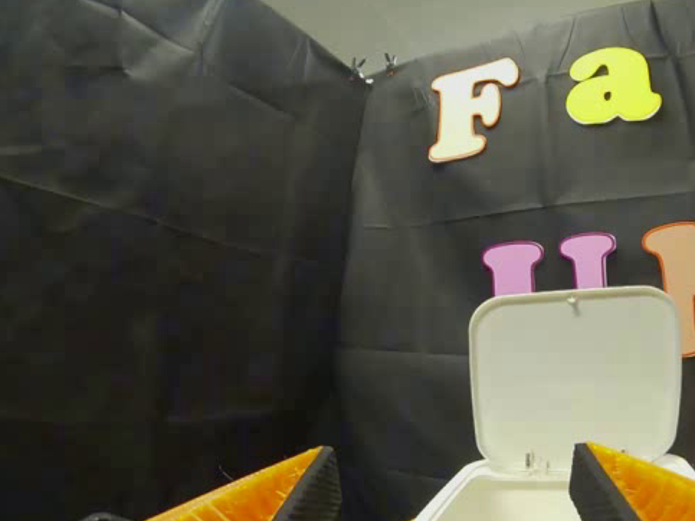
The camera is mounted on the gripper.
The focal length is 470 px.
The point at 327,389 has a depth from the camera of one hundred sixteen centimetres.
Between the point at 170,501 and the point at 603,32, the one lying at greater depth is the point at 603,32.
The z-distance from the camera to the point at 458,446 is one hundred one centimetres.
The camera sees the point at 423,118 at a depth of one hundred twenty centimetres.
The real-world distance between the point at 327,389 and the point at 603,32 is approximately one hundred twenty-eight centimetres.
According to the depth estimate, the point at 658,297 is thirty-three centimetres from the camera.
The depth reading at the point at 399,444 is one hundred twelve centimetres.
